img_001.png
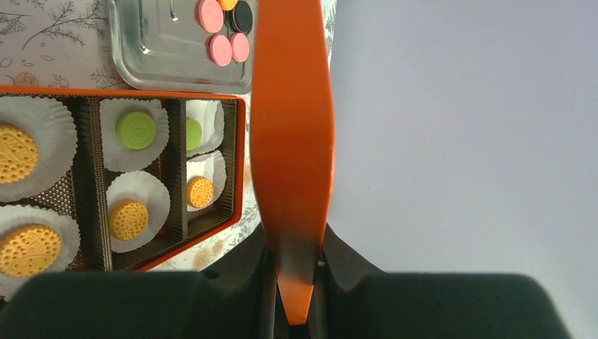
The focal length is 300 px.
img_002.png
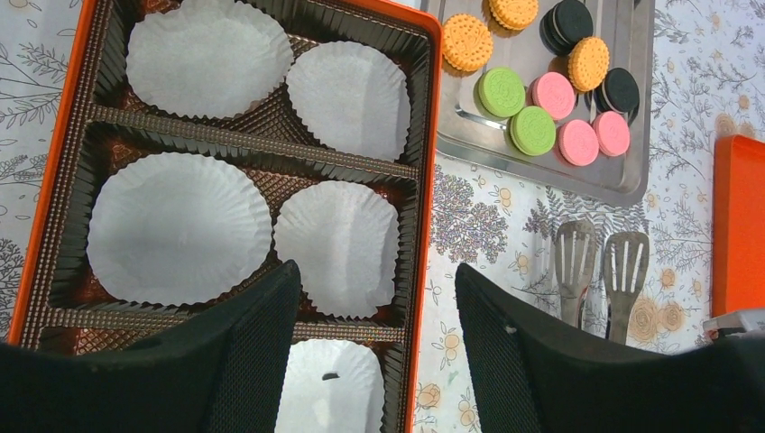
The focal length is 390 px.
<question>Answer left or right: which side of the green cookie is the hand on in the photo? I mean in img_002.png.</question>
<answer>left</answer>
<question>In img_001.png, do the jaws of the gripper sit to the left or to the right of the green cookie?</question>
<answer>right</answer>
